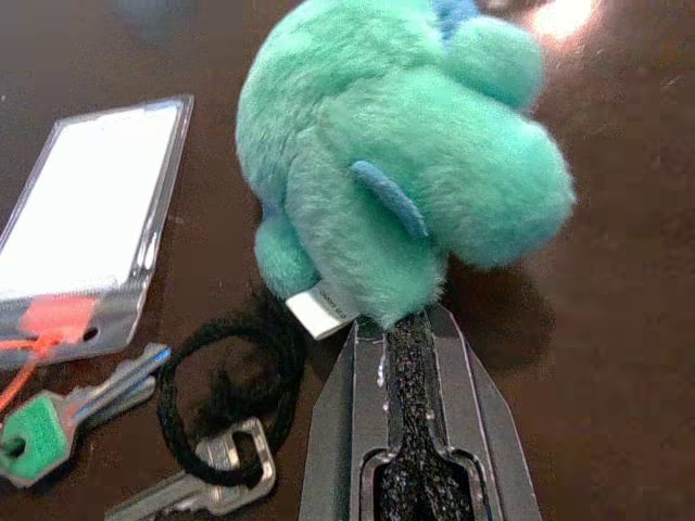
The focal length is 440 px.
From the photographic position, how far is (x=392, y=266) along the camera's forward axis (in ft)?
0.29

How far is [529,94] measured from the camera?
93 mm

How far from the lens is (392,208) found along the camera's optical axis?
88 mm

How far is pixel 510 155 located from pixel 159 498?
0.12 meters

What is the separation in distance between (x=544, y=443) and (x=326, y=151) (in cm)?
8.2

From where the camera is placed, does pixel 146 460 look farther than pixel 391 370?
Yes

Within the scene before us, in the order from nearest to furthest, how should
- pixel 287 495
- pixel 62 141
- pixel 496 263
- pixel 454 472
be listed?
pixel 454 472 < pixel 496 263 < pixel 287 495 < pixel 62 141

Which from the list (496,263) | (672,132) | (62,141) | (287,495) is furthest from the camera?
(62,141)

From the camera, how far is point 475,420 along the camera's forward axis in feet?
0.23

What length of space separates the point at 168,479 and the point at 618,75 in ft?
0.59

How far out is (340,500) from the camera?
0.203 ft

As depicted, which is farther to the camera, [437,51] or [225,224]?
[225,224]

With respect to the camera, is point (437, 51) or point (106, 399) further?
point (106, 399)

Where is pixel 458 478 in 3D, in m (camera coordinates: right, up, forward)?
(0.016, -0.033, 0.065)

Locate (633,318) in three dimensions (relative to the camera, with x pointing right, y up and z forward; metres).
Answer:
(0.071, -0.015, 0.109)

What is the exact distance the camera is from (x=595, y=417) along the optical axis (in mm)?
101

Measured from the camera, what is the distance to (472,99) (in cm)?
8.7

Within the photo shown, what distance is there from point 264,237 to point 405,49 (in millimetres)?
55

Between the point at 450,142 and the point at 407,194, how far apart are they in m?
0.01

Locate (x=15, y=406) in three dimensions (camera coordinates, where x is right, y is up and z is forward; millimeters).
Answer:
(-104, -46, 135)

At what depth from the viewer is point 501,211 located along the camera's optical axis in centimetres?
8.0

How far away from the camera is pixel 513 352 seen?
0.366 feet

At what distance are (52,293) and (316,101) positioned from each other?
113 mm
